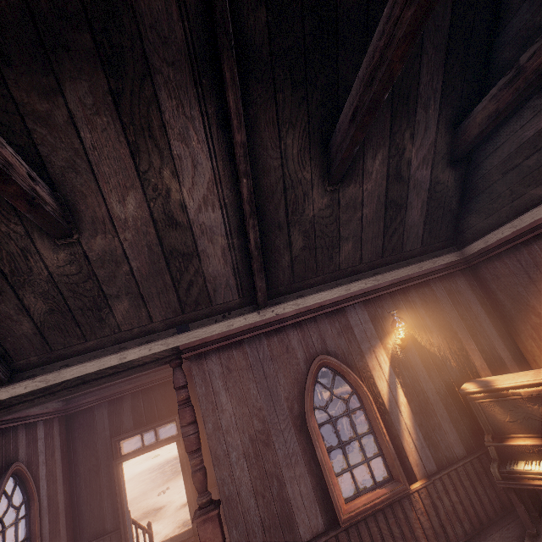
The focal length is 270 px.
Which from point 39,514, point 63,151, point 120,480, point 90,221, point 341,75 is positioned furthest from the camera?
point 120,480

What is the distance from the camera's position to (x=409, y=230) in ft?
18.0

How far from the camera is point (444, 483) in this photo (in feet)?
13.8

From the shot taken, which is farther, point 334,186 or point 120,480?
point 120,480

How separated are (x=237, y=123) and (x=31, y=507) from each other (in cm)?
810

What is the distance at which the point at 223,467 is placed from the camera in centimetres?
394

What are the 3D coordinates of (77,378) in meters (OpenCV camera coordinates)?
(-2.88, 1.61, 4.04)

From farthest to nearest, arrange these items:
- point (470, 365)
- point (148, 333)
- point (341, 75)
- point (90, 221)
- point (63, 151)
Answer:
1. point (470, 365)
2. point (148, 333)
3. point (341, 75)
4. point (90, 221)
5. point (63, 151)

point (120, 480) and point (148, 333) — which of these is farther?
point (120, 480)

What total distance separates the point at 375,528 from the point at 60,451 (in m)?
7.28

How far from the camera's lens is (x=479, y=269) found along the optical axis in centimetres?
566

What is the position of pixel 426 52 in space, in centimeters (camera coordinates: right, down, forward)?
(241, -339, 420)

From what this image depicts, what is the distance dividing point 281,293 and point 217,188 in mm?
2201

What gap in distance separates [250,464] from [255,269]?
2.91 metres

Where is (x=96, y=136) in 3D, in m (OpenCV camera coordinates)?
(-2.12, -1.64, 3.30)

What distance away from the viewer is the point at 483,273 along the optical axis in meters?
5.60

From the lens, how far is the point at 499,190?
16.3 ft

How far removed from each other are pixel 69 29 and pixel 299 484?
6361mm

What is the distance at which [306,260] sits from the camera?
4.97 metres

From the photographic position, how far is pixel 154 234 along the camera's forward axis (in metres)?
3.95

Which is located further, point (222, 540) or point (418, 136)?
point (418, 136)

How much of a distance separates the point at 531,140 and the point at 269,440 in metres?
6.31

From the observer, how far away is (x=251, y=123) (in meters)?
3.80
